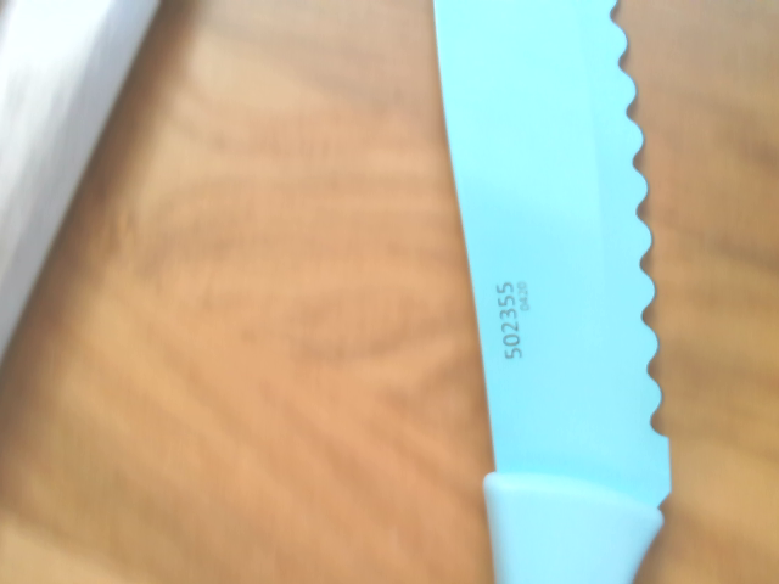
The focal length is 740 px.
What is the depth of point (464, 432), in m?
0.146
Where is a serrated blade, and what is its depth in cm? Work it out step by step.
Position in the image: (548, 219)
Endpoints: (469, 262), (649, 241)
Size in the image = sqrt((649 - 469)^2 + (262 - 241)^2) = 181 px
Actual size ≈ 3.5 cm
Distance from the camera = focal length * actual size / size in the image = 740 * 3.5 / 181 = 14.3 cm
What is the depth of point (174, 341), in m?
0.147
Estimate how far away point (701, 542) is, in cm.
14.4
